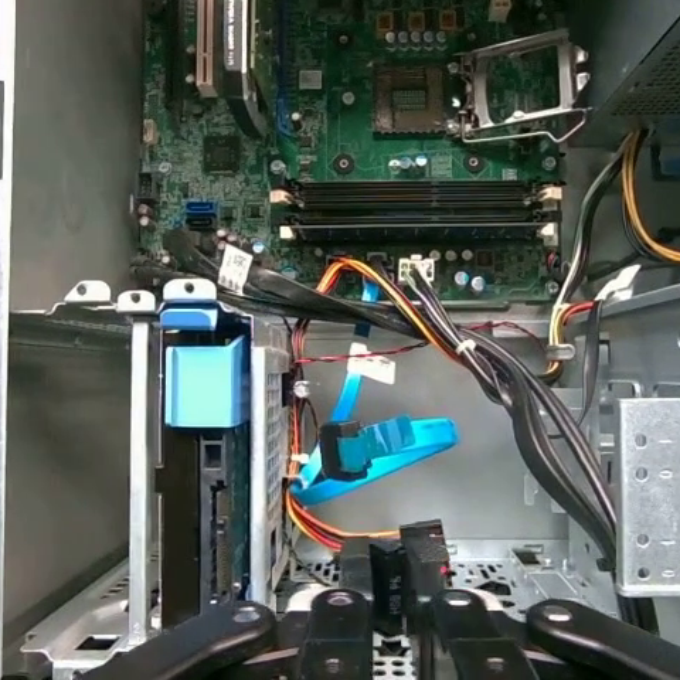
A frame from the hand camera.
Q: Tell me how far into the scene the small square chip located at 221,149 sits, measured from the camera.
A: 32.8 cm
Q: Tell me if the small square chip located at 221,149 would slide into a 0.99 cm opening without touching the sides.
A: no
